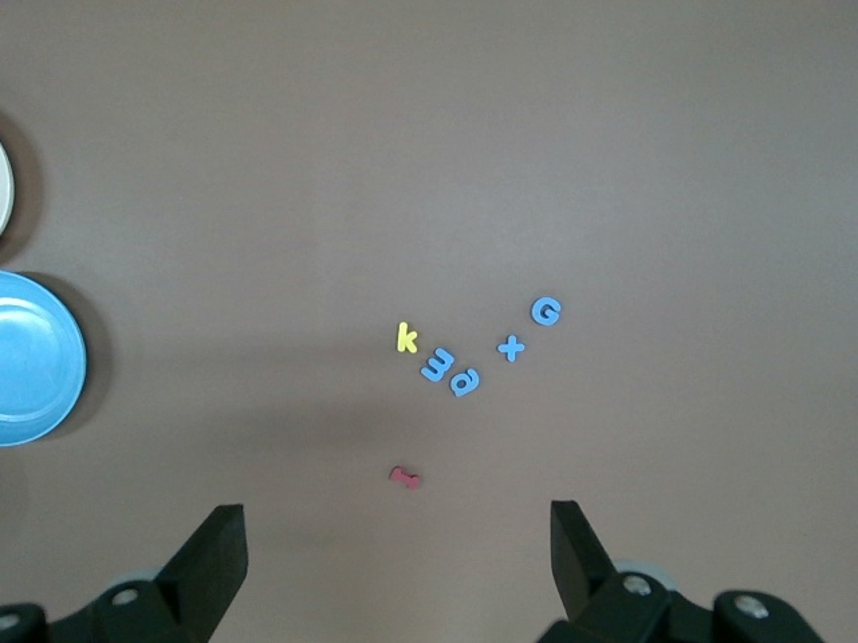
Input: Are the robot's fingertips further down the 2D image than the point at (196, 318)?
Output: Yes.
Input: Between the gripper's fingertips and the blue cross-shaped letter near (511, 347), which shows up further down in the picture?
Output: The gripper's fingertips.
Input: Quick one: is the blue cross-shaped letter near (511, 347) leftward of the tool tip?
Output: No.
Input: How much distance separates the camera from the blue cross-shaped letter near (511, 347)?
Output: 0.587m.
